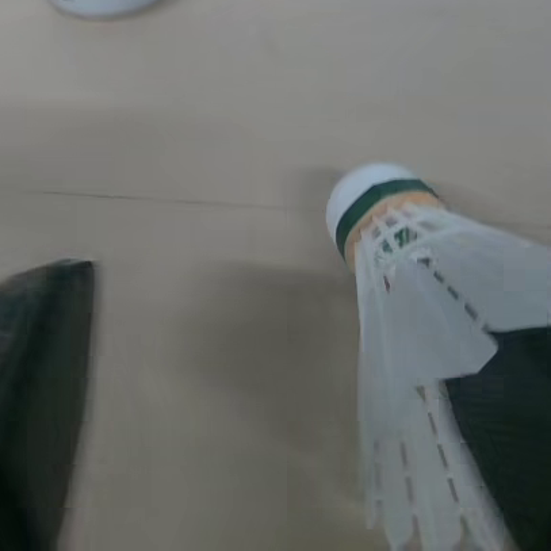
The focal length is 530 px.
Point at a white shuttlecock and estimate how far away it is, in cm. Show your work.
Location: (409, 256)
Opposite edges: (367, 500), (479, 223)
Size in pixels = sqrt((479 - 367)^2 + (500 - 223)^2) = 299 px
Real size ≈ 5.9 cm
Depth = focal length * real size / size in pixels = 530 * 5.9 / 299 = 10.5 cm
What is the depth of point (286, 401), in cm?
11.2
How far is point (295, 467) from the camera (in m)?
0.10
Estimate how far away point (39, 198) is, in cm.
15.6
